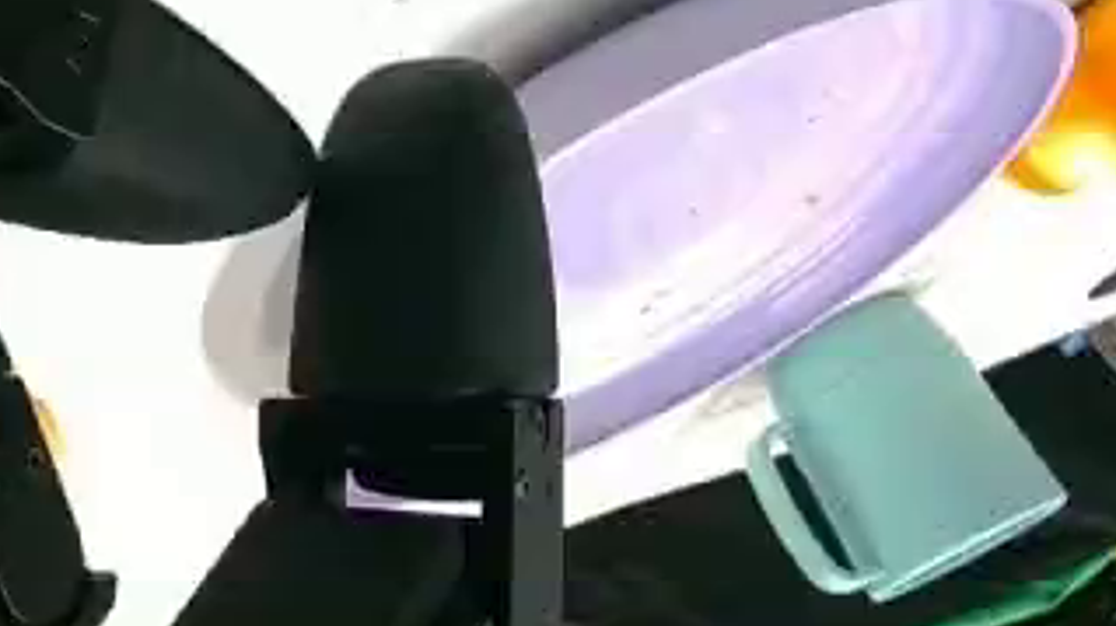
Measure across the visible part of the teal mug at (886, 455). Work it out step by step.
Real size ≈ 9.1 cm
Endpoints: (778, 533), (985, 385)
Size in pixels = √((985 - 778)² + (533 - 385)²) = 254 px
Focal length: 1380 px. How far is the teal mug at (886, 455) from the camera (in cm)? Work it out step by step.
Depth = focal length · real size / size in pixels = 1380 · 9.1 / 254 = 49.4 cm
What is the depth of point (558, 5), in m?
0.24
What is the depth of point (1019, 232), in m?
0.51
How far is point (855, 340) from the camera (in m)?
0.49
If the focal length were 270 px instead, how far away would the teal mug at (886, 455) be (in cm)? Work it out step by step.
Depth = focal length · real size / size in pixels = 270 · 9.1 / 254 = 9.7 cm
